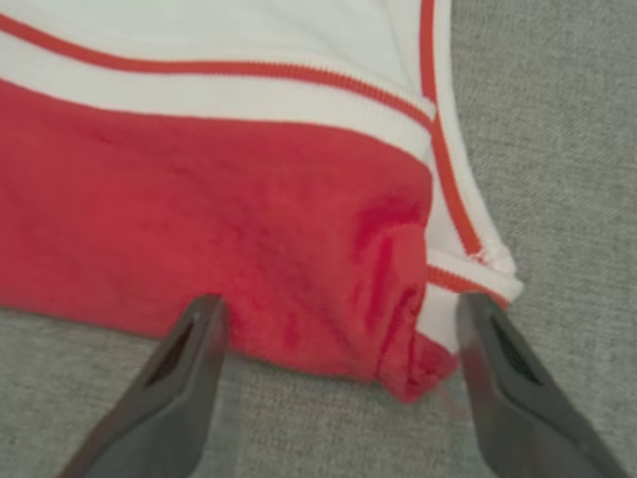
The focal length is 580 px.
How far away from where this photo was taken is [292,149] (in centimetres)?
11.2

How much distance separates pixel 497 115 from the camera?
0.468ft

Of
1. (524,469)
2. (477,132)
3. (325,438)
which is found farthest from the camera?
(477,132)

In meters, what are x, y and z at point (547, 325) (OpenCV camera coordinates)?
(0.049, 0.018, 0.121)

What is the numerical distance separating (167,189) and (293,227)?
0.092 ft

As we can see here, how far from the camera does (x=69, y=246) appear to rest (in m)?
0.117

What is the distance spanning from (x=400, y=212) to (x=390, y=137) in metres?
0.015

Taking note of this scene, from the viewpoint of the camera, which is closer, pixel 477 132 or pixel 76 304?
pixel 76 304

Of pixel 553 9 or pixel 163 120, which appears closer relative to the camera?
pixel 163 120

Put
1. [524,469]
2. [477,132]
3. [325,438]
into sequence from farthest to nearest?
[477,132] > [325,438] > [524,469]

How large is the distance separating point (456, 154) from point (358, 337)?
5.3cm

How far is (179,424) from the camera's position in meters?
0.081

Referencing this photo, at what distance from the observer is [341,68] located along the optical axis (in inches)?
4.70

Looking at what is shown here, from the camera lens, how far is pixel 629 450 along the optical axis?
0.112m

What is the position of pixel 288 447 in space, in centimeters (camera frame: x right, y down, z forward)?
(-0.6, 4.1, 11.1)

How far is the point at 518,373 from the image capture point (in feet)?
0.285

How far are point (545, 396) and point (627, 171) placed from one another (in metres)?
0.081

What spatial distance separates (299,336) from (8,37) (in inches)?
3.63

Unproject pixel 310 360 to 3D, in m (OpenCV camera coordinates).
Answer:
(-0.002, 0.024, 0.112)

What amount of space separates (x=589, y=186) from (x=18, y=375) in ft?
0.435

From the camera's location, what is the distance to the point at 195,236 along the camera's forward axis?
0.116m

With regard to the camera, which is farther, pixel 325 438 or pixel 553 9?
pixel 553 9

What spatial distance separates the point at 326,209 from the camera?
10.9cm
